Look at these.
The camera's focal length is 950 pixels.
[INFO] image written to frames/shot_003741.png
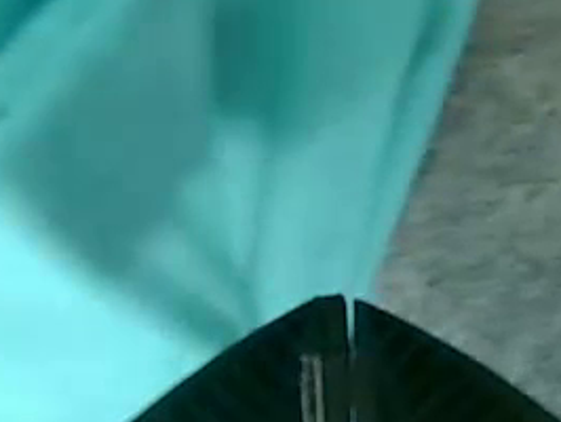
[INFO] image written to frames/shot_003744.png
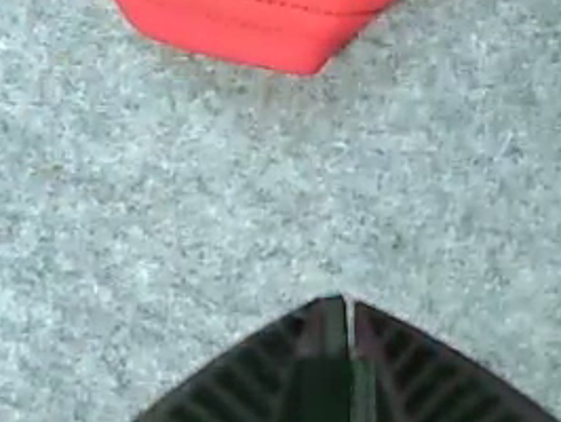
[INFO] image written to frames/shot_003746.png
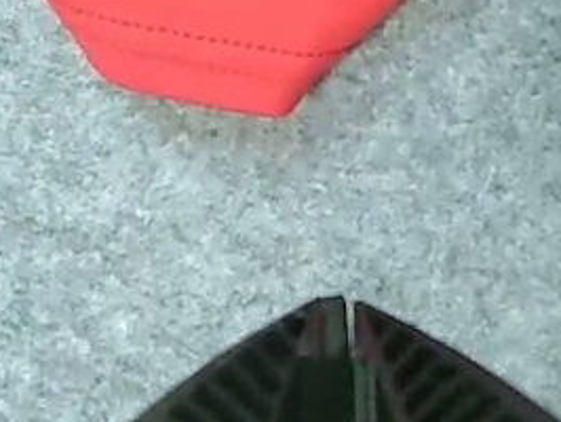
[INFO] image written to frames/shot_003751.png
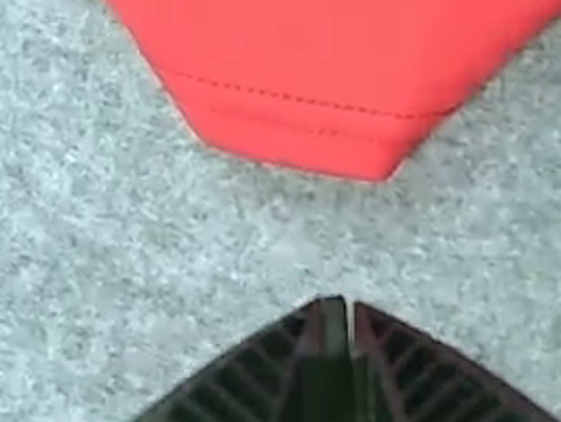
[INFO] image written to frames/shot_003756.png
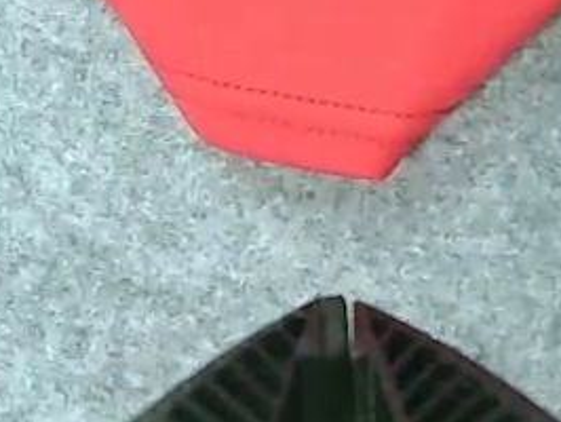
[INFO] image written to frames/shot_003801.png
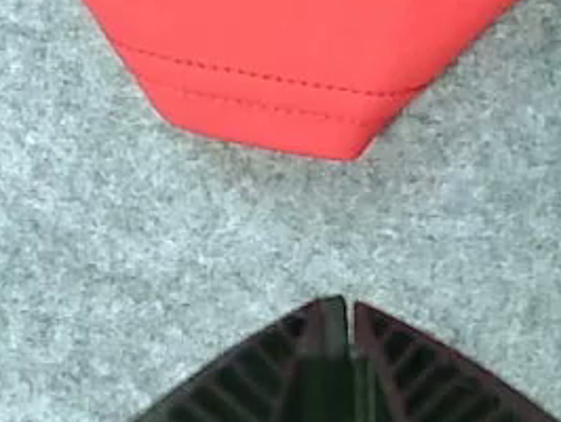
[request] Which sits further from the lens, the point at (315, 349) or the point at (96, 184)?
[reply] The point at (96, 184), by depth.
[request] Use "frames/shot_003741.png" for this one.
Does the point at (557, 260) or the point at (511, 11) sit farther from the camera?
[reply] Probably the point at (557, 260).
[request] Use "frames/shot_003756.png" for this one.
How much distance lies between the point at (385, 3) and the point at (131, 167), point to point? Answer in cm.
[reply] The distance is about 7.7 cm.
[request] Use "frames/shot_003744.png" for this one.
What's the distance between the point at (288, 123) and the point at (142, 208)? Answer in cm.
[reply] Close to 4.3 cm.
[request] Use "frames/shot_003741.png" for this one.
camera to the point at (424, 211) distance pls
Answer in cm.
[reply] Somewhere near 15.7 cm.
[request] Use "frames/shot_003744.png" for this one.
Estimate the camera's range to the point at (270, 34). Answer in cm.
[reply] It's roughly 20.0 cm from the lens.
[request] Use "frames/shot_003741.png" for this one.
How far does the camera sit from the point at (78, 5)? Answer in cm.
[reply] Roughly 11.6 cm.
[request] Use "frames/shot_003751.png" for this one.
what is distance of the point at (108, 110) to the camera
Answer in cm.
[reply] It's about 22.5 cm away.
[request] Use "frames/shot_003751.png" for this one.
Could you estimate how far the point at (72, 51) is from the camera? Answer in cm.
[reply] Close to 22.6 cm.
